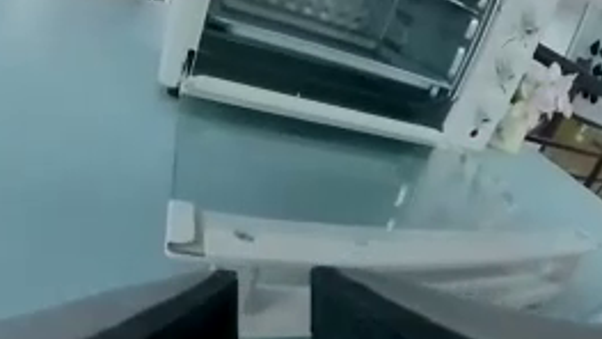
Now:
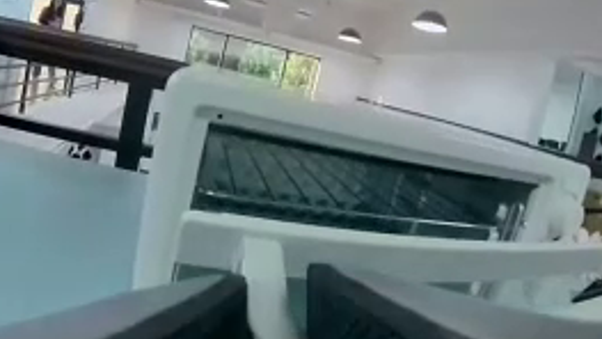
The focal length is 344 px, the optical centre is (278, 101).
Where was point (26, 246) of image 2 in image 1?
[59, 24]
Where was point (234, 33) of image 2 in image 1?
out of view
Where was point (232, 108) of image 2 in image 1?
out of view
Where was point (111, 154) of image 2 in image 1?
out of view
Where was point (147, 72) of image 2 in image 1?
out of view
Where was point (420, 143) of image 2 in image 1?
out of view
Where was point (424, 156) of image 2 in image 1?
out of view
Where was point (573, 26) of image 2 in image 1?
out of view
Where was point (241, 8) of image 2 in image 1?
out of view
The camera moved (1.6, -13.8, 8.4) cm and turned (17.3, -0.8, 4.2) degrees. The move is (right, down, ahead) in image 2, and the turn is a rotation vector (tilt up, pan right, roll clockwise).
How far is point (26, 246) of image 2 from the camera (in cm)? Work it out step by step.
In image 1: (59, 24)
Lens distortion: too large to triangulate
Depth by eye ≈ 36.6 cm
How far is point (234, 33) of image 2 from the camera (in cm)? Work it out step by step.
In image 1: out of view, so can't triangulate
Depth by eye ≈ 606.5 cm
